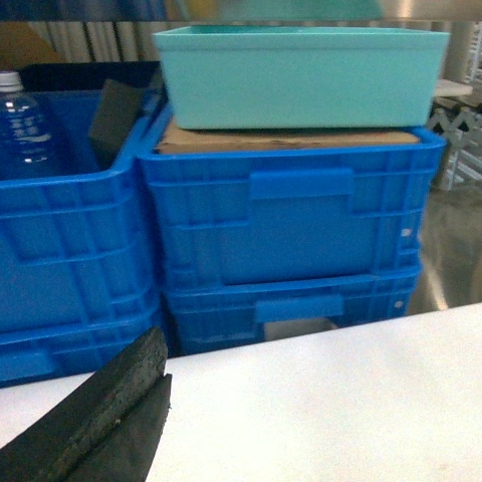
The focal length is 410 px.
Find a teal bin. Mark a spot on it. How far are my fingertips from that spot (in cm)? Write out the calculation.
Where the fingertips would meet: at (336, 341), depth ~ 10.0 cm
Teal bin: at (233, 77), depth ~ 43.8 cm
Forward = object depth - fingertip depth = 43.8 - 10.0 = 33.8 cm
Right of the fingertips ~ -8.3 cm
Down from the fingertips ~ -21.0 cm
Distance = sqrt(forward**2 + right**2 + down**2) = sqrt(33.8**2 + (-8.3)**2 + (-21.0)**2) = 40.6 cm
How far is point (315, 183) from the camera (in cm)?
40.9
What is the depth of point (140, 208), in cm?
40.1
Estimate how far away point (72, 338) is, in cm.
40.9
